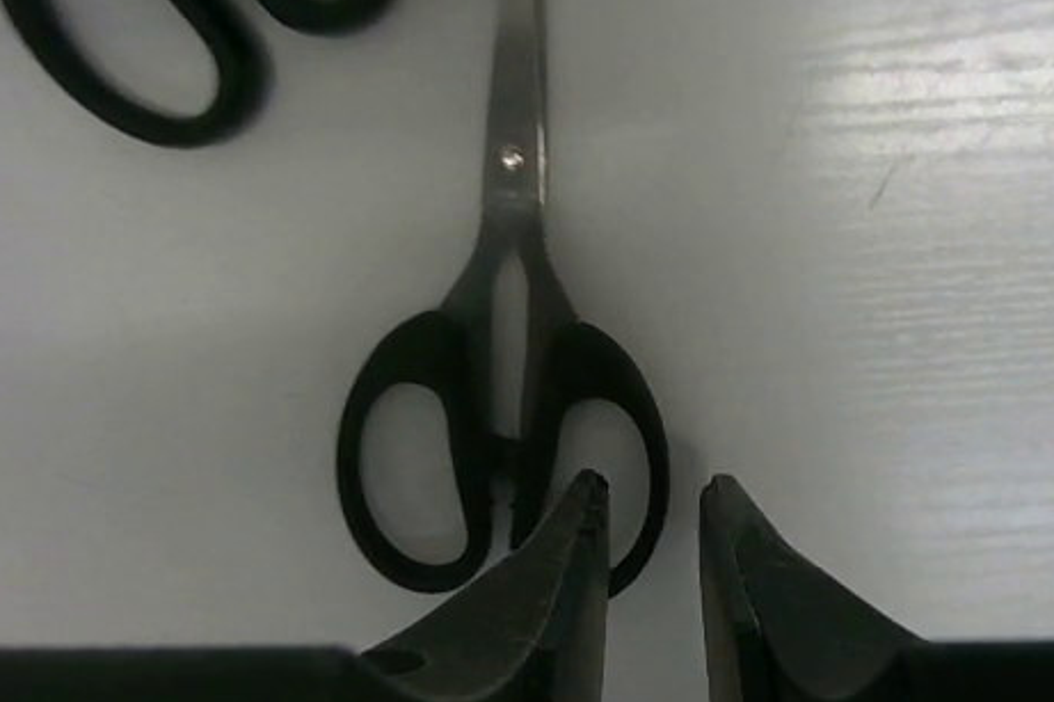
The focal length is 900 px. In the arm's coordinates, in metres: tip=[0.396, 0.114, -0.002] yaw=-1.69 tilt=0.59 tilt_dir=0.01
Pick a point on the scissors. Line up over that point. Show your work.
Scissors: at (437, 353)
Where the gripper would land: (658, 472)
Offset right in the image ≈ -0.038 m
Offset up in the image ≈ 0.022 m
Image right, in the arm's axes = (cos(yaw), sin(yaw)) = (cos(-1.69), sin(-1.69)) = (-0.119, -0.993)
Image up, in the arm's axes = (-sin(yaw), cos(yaw)) = (0.993, -0.119)
Move = offset right × image right + offset up × image up = -0.038 × (-0.119, -0.993) + 0.022 × (0.993, -0.119) = (0.026, 0.035) m
Goal = tip + move = (0.396, 0.114) + (0.026, 0.035) = (0.422, 0.149) m
Length of the move = √(0.026² + 0.035²) = 0.044 m
Lined up already (within 0.02 m)? 0.044 ≥ 0.02, so no
